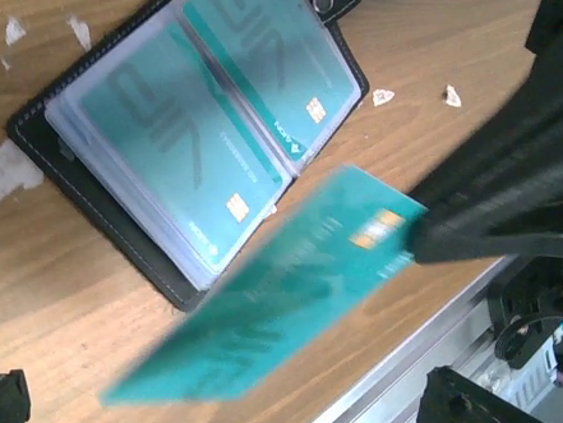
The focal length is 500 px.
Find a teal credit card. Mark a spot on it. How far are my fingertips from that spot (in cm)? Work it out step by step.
Where the fingertips would meet: at (221, 402), depth ~ 9.5 cm
Teal credit card: at (340, 246), depth ~ 11.5 cm
Forward = object depth - fingertip depth = 11.5 - 9.5 = 2.0 cm
Right of the fingertips ~ 2.7 cm
Down from the fingertips ~ -2.9 cm
Total distance = sqrt(forward**2 + right**2 + down**2) = sqrt(2.0**2 + 2.7**2 + (-2.9)**2) = 4.4 cm
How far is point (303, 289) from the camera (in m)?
0.125
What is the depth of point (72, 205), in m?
0.189
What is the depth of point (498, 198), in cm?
10.7
